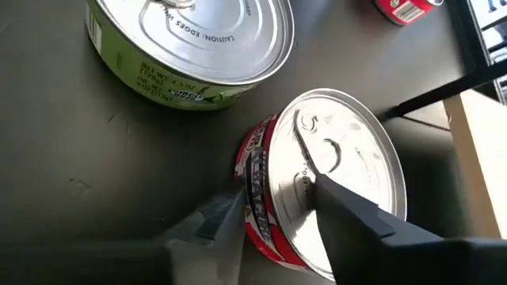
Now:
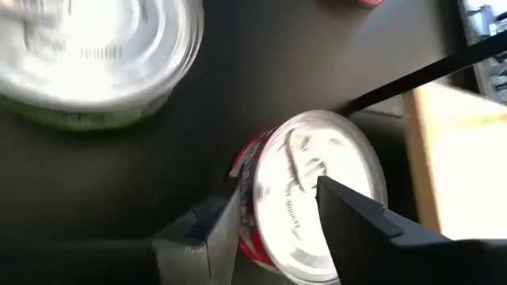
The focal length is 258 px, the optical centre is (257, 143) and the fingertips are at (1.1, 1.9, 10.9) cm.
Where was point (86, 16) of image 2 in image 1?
out of view
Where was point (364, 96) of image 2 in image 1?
[404, 104]
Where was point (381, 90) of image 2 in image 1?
[420, 98]
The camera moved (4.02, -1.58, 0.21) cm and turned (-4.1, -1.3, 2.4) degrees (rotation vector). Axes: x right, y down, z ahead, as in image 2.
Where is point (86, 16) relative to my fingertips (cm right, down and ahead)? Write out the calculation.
Same point in image 1: out of view, so can't triangulate
Estimated depth: about 9.0 cm
Right of the camera = (x - centre x) * depth / focal length = (86 - 257) * 9.0 / 258 = -6.0 cm
Down from the camera = (y - centre y) * depth / focal length = (16 - 143) * 9.0 / 258 = -4.4 cm
Offset = (right, down, depth) - fingertips = (-6.0, -4.4, 9.0) - (1.1, 1.9, 10.9) = (-7.1, -6.3, -1.9) cm
Would closing now pinch that exact spot? no
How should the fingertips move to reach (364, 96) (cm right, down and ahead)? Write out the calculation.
Same point in image 1: (404, 104)
Lens distortion: small
With the camera's turn undone = (404, 104) rotated by (4.1, 1.3, -2.4) degrees = (412, 78)
Disparity in x = 412 - 364 = 48 px
Pixels from centre = 412 - 257 = 155 px
Depth = (focal length * move right - pixels from centre * move ahead) / disparity = (258 * 4.02 - 155 * 0.21) / 48 = (1037.16 - 32.55) / 48 = 1004.61 / 48 = 20.9 cm
Right of the camera = (x - centre x) * depth / focal length = (364 - 257) * 20.9 / 258 = 8.7 cm
Down from the camera = (y - centre y) * depth / focal length = (96 - 143) * 20.9 / 258 = -3.8 cm
Offset = (right, down, depth) - fingertips = (8.7, -3.8, 20.9) - (1.1, 1.9, 10.9) = (7.6, -5.7, 10.0) cm
Would closing now pinch that exact spot? no
